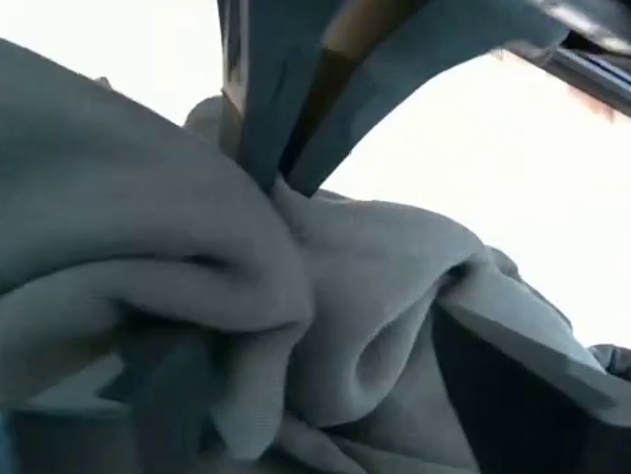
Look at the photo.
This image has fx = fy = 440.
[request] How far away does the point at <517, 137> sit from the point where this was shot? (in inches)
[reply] 13.9
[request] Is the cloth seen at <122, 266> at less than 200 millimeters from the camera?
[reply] yes
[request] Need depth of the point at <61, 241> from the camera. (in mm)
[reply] 92
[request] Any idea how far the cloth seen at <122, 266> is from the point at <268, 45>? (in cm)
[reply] 5.5
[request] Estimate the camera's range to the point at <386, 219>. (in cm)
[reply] 12.7
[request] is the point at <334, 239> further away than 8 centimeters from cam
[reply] yes
